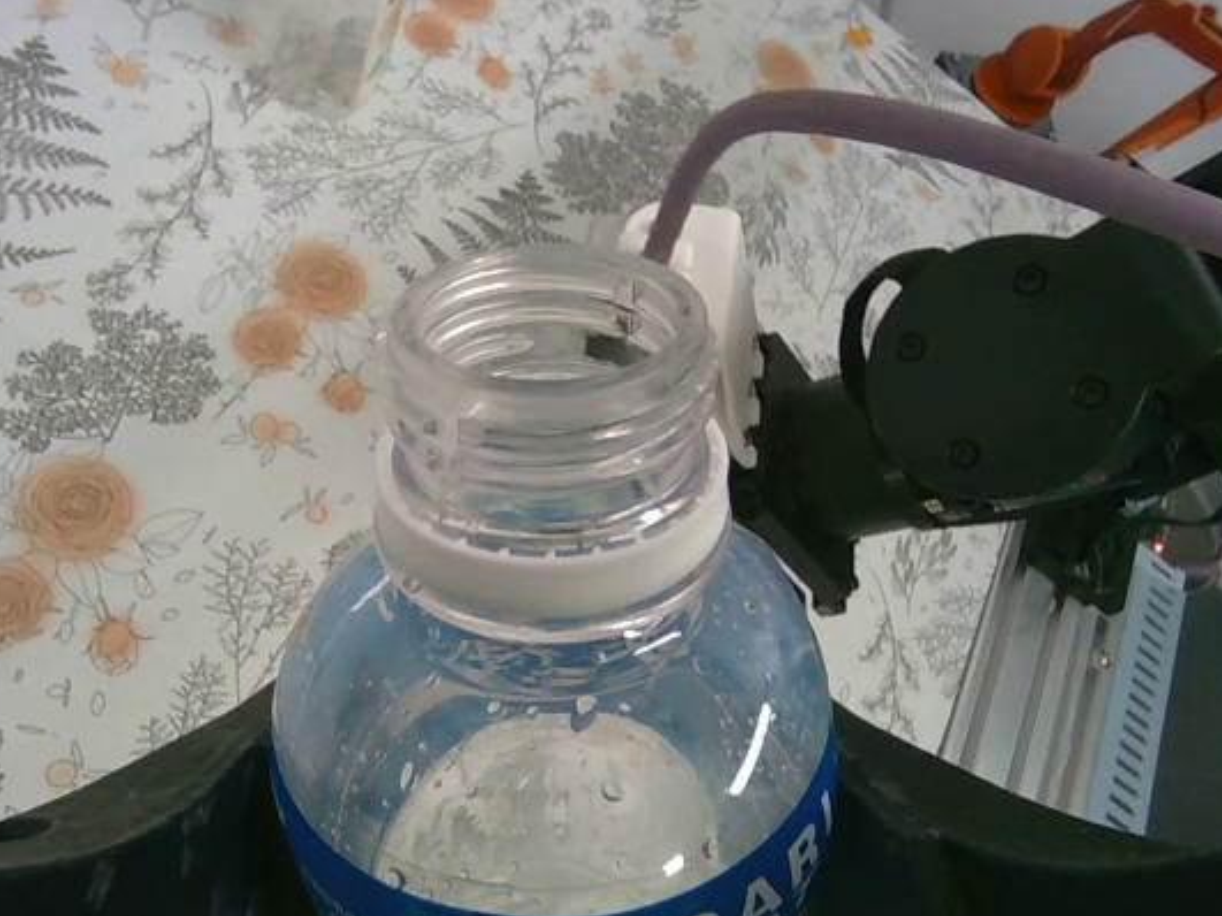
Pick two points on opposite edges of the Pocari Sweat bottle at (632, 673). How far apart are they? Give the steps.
Real span ≈ 6.0 cm
Edges: (281, 673), (822, 673)
Span in the image = 822 - 281 = 541 px
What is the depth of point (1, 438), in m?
0.335
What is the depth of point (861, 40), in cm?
62.6
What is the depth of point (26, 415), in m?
0.341
